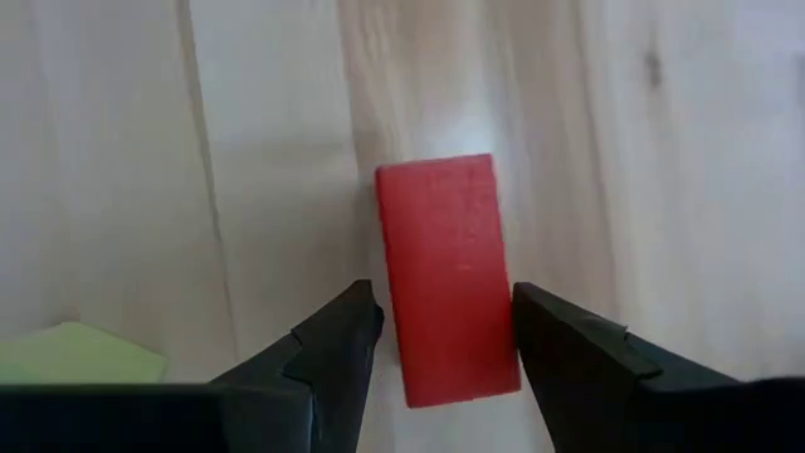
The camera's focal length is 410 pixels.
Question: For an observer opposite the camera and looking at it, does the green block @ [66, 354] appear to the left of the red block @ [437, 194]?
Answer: no

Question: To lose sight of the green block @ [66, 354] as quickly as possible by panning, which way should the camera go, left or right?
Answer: right

